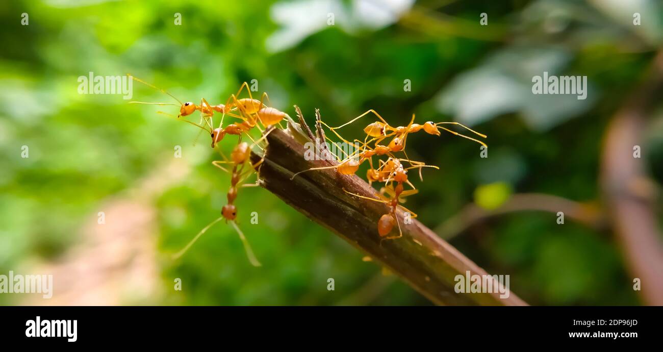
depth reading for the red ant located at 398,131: 0.056 m
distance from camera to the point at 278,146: 0.041 m
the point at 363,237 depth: 0.043 m
